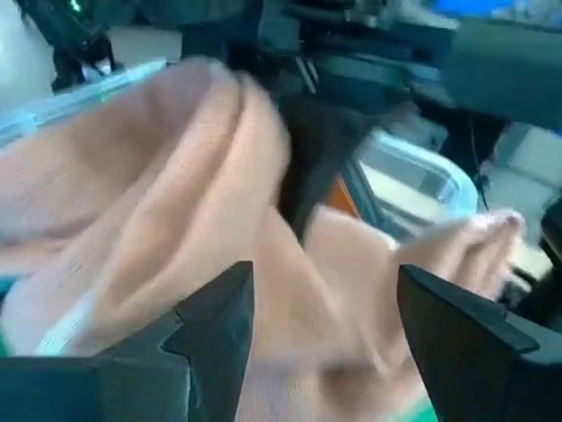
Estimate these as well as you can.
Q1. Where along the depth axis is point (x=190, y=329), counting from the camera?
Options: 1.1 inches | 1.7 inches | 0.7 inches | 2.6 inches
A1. 2.6 inches

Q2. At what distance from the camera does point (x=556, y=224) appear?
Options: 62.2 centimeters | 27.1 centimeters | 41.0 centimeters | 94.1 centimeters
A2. 27.1 centimeters

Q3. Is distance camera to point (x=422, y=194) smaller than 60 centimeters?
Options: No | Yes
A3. Yes

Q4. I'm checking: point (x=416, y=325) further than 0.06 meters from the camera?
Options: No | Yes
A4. Yes

